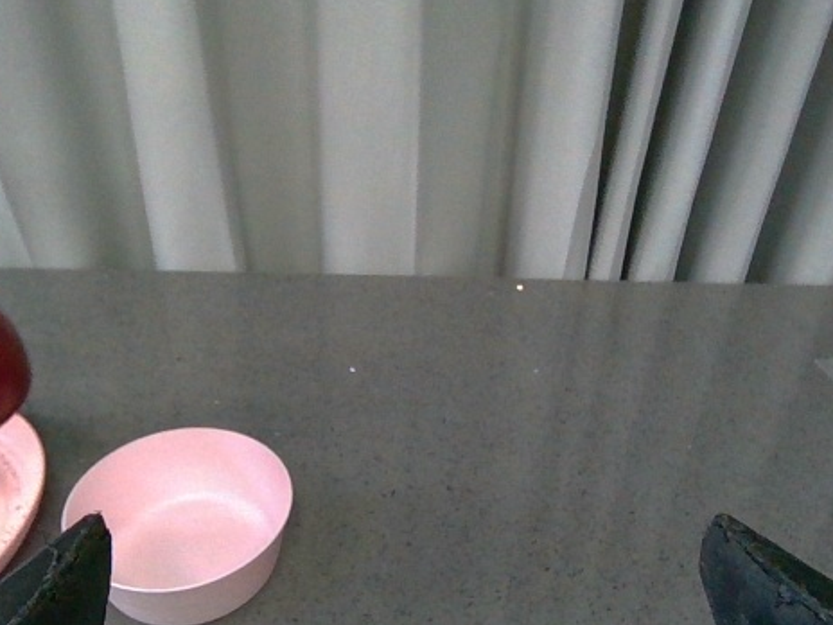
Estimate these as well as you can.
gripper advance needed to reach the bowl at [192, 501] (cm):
27
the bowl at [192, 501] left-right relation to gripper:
left
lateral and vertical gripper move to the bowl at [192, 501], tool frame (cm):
left: 11, then down: 22
